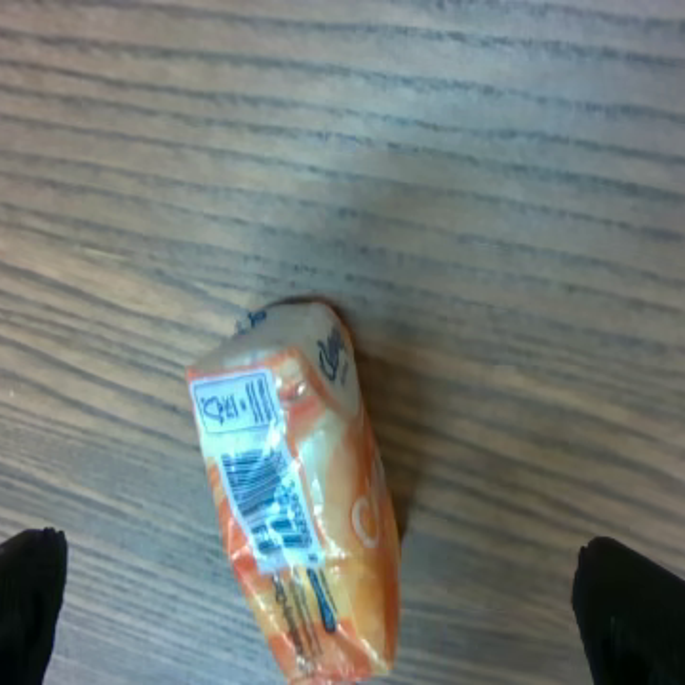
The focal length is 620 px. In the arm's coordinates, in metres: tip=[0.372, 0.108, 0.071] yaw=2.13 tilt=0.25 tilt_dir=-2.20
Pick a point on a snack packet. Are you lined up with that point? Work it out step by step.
Snack packet: at (280, 417)
Spot straight below the gripper: (333, 494)
Offset right in the image: about -0.010 m
Offset up in the image: about 0.016 m
Image right, in the arm's axes = (cos(yaw), sin(yaw)) = (cos(2.13), sin(2.13)) = (-0.531, 0.848)
Image up, in the arm's axes = (-sin(yaw), cos(yaw)) = (-0.848, -0.531)
Move = offset right * image right + offset up * image up = -0.010 * (-0.531, 0.848) + 0.016 * (-0.848, -0.531) = (-0.008, -0.017) m
New position = tip + move = (0.372, 0.108) + (-0.008, -0.017) = (0.364, 0.091) m
Length of the move = sqrt((-0.008)^2 + (-0.017)^2) = 0.019 m
Lined up (within 0.02 m)? 0.019 < 0.02, so yes
